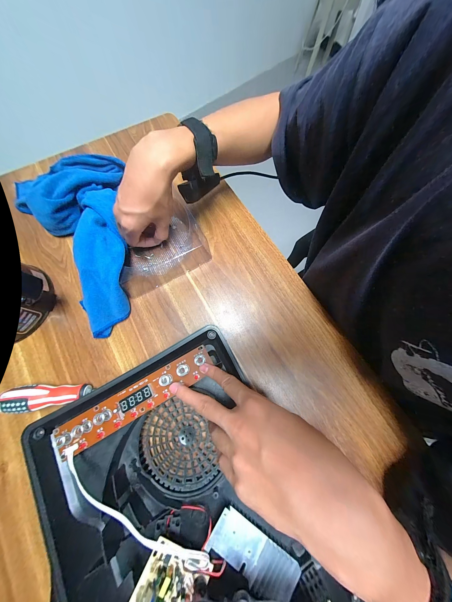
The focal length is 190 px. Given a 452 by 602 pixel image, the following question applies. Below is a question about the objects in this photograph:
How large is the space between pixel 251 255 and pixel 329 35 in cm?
216.4

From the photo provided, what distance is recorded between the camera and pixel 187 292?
337 mm

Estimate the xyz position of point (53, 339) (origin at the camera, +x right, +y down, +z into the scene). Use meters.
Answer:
(-0.287, 0.063, 0.316)

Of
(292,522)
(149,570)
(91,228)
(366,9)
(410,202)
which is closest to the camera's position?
(292,522)

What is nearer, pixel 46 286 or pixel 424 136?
pixel 424 136

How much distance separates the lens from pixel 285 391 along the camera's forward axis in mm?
291

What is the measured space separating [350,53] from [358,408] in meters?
0.414

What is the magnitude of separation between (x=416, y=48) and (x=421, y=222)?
0.114m

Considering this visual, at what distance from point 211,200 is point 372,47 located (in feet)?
0.934

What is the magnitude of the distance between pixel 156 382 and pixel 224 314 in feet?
0.472

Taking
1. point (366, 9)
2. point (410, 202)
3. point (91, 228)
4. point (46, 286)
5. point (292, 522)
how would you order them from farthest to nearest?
point (366, 9), point (46, 286), point (91, 228), point (410, 202), point (292, 522)

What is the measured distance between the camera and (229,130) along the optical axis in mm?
264

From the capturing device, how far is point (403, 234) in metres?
0.171

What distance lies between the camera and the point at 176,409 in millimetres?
276

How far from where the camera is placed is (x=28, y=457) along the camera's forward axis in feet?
0.736

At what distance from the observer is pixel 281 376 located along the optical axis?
0.977ft

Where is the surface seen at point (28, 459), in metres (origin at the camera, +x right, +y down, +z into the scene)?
(-0.233, 0.187, 0.224)

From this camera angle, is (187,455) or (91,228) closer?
(187,455)

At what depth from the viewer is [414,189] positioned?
15.7 cm

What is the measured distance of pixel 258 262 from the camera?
354 mm

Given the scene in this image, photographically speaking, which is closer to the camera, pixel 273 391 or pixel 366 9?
pixel 273 391

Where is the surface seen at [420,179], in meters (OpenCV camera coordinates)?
(0.156, -0.098, 0.152)

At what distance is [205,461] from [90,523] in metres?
0.144
